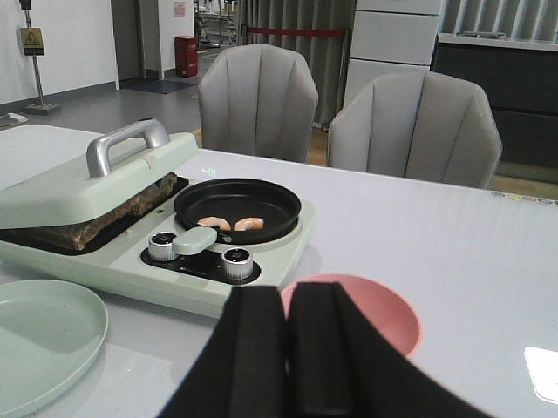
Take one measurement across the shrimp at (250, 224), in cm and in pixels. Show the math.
Actual size ≈ 3.4 cm
Edges: (235, 224), (262, 224)
Size in pixels = 262 − 235 = 27 px
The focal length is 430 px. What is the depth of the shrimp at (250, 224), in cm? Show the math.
Depth = focal length × actual size ÷ size in pixels = 430 × 3.4 ÷ 27 = 54.1 cm
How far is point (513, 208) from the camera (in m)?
0.789
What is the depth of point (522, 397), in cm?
39.6
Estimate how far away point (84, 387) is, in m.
0.375
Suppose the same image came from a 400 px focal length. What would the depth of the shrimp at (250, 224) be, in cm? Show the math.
Depth = focal length × actual size ÷ size in pixels = 400 × 3.4 ÷ 27 = 50.4 cm
